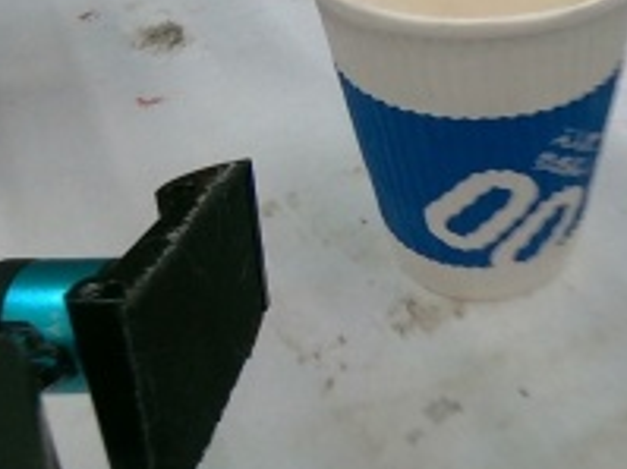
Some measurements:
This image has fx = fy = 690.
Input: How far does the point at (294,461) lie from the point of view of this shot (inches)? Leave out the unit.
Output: 6.6
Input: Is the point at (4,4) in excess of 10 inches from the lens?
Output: Yes.
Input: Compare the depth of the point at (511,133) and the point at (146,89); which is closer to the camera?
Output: point at (511,133)
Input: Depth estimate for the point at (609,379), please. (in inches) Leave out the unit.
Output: 6.4
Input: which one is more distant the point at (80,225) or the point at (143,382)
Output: point at (80,225)
